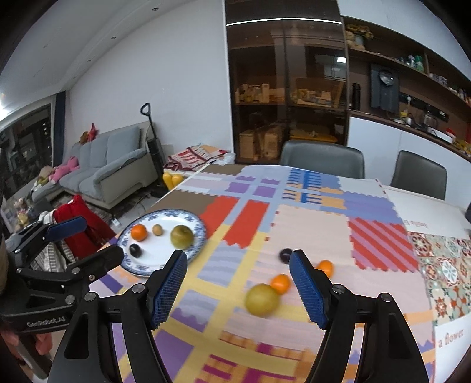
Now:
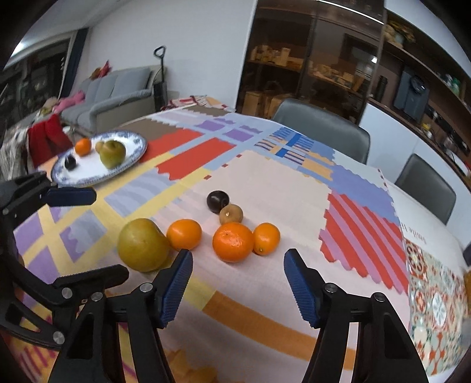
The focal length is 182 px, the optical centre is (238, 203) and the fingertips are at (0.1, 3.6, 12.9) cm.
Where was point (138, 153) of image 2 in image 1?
[201, 231]
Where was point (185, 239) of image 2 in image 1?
[284, 287]
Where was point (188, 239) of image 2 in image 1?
[287, 286]
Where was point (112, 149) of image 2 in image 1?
[183, 235]
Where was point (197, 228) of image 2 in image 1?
[289, 278]
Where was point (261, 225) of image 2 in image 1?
[321, 262]
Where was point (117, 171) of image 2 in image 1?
[195, 252]
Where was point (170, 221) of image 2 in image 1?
[264, 279]
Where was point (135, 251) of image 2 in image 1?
[267, 305]
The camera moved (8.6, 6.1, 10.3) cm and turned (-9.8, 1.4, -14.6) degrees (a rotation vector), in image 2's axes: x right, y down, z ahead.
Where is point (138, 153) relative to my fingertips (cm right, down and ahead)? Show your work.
Match in image 1: (201, 231)
Lens distortion: too large to triangulate
Depth: about 27.9 cm
Right of the camera: about -17.8 cm
Down from the camera: about -8.7 cm
Offset = (right, down, depth) - fingertips = (-17.8, -8.7, 27.9) - (0.1, 3.6, 12.9) = (-17.9, -12.3, 15.0) cm
Between the fingers? no
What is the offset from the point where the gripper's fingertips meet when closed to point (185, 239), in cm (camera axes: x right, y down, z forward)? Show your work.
Match in image 1: (284, 287)
Lens distortion: too large to triangulate
Depth: about 16.3 cm
Right of the camera: about -5.0 cm
Down from the camera: about 3.4 cm
Offset = (right, down, depth) - fingertips = (-5.0, 3.4, 16.3) - (0.1, 3.6, 12.9) = (-5.1, -0.2, 3.4) cm
Between the fingers? no
